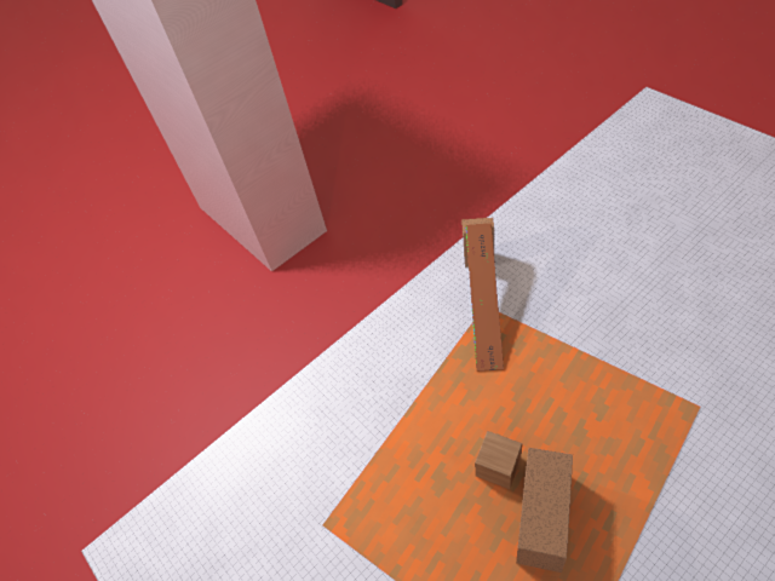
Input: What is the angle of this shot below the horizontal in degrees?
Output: roughly 51 degrees
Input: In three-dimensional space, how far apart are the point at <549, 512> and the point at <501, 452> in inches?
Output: roughly 4.1 inches
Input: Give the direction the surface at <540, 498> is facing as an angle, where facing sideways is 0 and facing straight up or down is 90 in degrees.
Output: roughly 90 degrees
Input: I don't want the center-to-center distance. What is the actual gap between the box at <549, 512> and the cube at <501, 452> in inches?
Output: roughly 0.4 inches
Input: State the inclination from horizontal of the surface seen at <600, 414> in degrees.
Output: roughly 0 degrees
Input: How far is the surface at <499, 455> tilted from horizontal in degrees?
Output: roughly 0 degrees
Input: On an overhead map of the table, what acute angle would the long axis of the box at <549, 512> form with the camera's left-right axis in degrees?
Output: roughly 77 degrees
